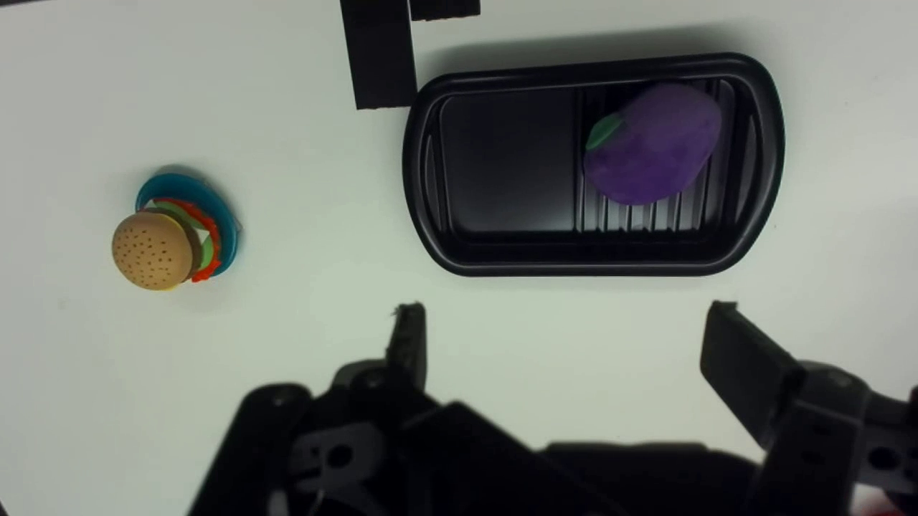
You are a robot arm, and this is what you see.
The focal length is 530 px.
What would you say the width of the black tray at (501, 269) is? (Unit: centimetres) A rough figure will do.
16 cm
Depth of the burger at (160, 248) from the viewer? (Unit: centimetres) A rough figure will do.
43 cm
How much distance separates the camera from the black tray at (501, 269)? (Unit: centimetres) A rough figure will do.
42 cm
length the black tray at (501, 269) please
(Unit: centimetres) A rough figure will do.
26 cm
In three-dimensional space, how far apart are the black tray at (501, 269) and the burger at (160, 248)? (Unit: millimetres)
276 mm
